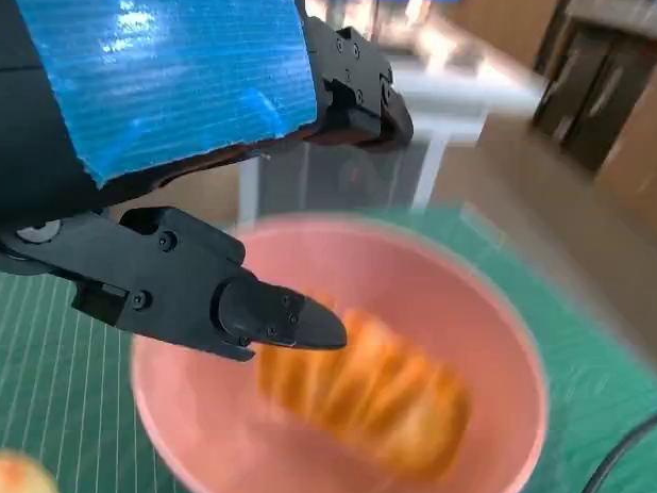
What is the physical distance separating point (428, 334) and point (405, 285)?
0.118 feet

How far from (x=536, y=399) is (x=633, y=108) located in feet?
8.745

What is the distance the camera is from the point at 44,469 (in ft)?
0.733

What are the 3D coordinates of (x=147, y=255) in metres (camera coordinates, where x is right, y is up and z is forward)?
(-0.035, -0.002, 0.080)

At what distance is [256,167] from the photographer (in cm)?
125.4

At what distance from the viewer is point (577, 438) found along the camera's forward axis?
0.936 feet

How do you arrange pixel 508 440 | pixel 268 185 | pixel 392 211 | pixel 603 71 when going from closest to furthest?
pixel 508 440
pixel 392 211
pixel 268 185
pixel 603 71

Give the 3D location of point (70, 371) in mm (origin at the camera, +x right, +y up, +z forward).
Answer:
(-172, -83, 275)

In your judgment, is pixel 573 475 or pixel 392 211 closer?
pixel 573 475

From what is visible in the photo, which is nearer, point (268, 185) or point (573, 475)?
point (573, 475)

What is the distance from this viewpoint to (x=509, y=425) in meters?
0.200

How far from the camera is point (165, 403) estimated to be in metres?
0.177

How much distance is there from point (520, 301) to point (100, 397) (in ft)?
1.184

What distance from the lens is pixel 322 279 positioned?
0.295 metres

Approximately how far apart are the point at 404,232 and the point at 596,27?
2891mm

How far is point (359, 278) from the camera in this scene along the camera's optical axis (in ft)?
0.975

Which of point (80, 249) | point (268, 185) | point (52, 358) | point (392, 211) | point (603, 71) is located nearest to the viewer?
point (80, 249)

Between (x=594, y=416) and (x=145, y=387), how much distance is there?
30.7 centimetres

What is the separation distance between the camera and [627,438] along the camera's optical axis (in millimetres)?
288

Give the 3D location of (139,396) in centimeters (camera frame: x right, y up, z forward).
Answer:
(-7.4, -5.9, 16.2)

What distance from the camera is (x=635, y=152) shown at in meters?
2.155

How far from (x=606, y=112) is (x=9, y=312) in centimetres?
290.1

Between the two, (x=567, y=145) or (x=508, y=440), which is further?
(x=567, y=145)
